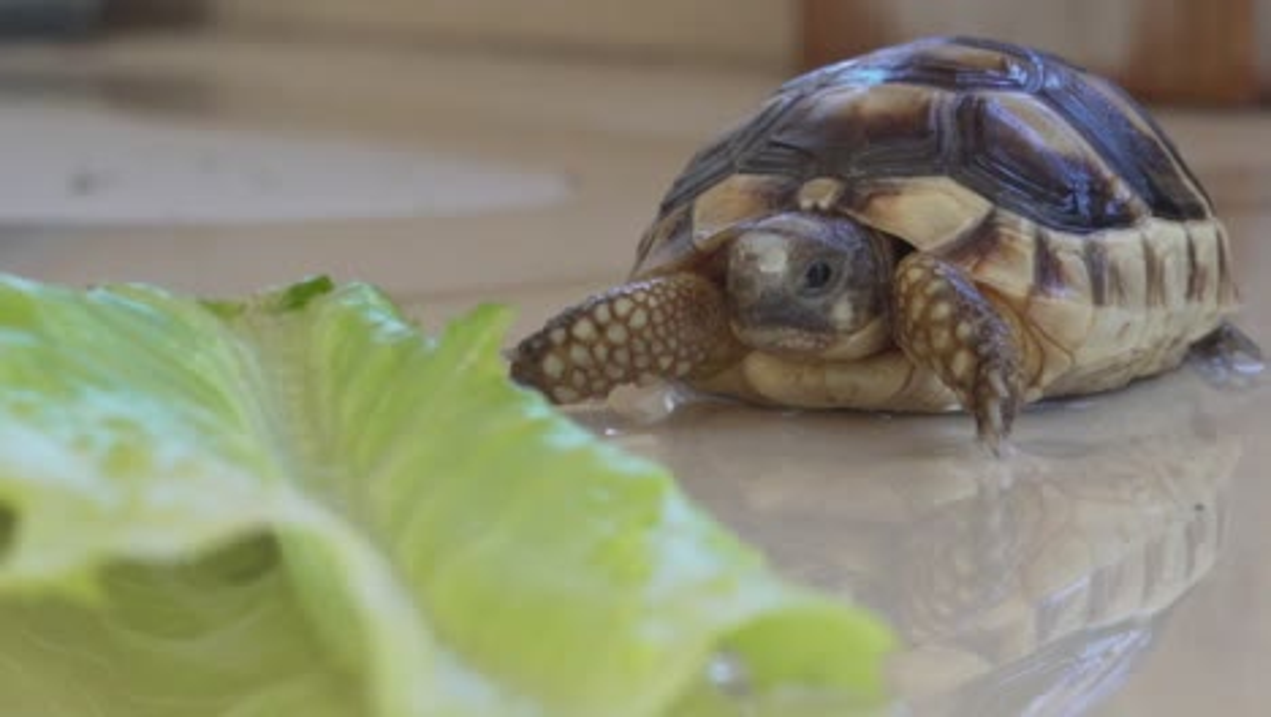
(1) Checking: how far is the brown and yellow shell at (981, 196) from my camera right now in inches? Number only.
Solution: 18.1
